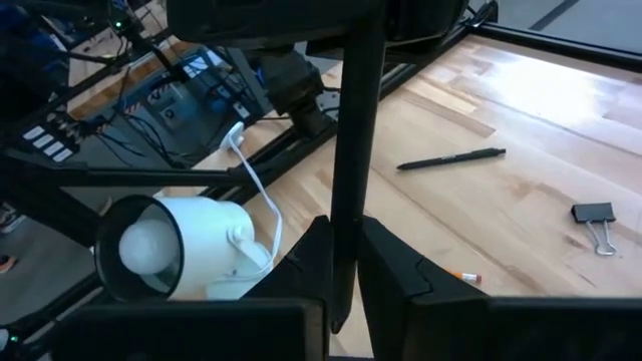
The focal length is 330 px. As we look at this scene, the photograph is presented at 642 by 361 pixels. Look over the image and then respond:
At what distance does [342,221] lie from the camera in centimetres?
9.8

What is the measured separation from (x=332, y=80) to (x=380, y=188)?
1.003ft

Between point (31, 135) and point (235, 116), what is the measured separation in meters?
1.108

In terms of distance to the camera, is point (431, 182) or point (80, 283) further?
point (80, 283)

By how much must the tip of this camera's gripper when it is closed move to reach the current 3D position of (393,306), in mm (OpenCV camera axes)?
(6, 10, -37)

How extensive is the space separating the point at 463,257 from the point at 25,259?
287.7 centimetres

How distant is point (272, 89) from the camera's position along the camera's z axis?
0.483 m

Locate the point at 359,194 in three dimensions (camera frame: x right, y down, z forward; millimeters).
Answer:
(12, 4, 95)

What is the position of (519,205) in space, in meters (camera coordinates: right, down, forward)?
(0.239, 0.032, 0.388)

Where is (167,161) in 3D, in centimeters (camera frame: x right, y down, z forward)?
(-74.8, -8.2, 160.9)

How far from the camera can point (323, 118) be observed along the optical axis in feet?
1.855

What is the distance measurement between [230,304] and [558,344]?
1.42 inches

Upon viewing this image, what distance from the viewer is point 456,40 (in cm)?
62.6

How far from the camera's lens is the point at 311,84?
0.503 meters

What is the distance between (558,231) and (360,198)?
1.185 feet

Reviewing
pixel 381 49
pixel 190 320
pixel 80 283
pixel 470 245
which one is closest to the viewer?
pixel 190 320

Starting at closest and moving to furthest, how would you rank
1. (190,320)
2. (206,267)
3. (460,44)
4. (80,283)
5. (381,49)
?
(190,320), (381,49), (206,267), (80,283), (460,44)

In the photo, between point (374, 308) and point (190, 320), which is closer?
point (190, 320)

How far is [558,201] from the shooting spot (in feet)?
1.225

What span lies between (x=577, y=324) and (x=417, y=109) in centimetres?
55.4

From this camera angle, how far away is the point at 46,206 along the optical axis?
15.31 inches

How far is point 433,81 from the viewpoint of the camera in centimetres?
58.4

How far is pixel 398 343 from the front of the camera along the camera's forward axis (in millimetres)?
71

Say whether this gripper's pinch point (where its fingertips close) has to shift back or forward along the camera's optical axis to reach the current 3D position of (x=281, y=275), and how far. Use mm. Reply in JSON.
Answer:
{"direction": "back", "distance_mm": 42}

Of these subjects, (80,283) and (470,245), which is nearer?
(470,245)

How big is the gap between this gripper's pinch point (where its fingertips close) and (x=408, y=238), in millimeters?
323

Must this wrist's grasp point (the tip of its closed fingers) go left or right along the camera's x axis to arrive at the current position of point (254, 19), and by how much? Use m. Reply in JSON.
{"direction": "left", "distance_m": 0.027}
